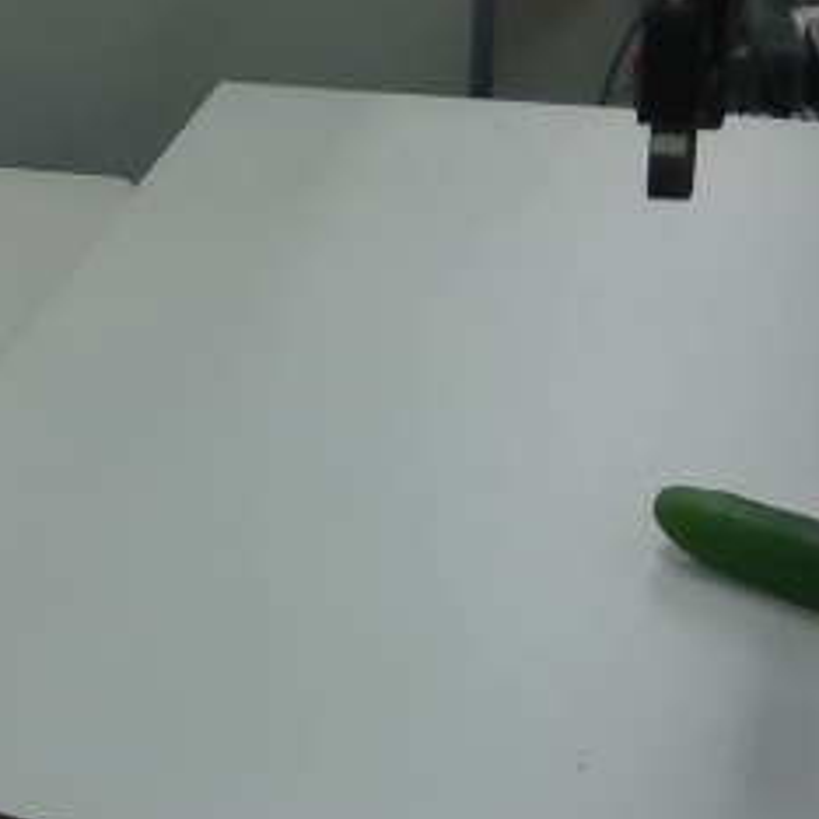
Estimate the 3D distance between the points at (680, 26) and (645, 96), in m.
0.035
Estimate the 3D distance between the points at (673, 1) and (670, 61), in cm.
2.7
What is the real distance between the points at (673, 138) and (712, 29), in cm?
5.3
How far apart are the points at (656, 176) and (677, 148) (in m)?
0.017
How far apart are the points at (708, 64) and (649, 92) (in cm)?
3.9
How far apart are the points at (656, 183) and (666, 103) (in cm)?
4.8
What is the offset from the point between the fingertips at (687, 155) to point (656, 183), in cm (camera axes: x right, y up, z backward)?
-2.7, -2.4, 4.4
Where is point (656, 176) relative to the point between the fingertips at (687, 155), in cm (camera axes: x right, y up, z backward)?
-2.8, -2.1, 4.6
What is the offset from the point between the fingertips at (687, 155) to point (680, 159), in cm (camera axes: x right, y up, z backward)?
-1.9, -1.5, 5.6
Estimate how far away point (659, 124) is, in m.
1.008
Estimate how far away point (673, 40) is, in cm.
98.6
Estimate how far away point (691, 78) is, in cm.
98.9
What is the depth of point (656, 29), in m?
0.986
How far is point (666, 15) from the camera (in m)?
0.982
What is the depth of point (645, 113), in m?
1.005
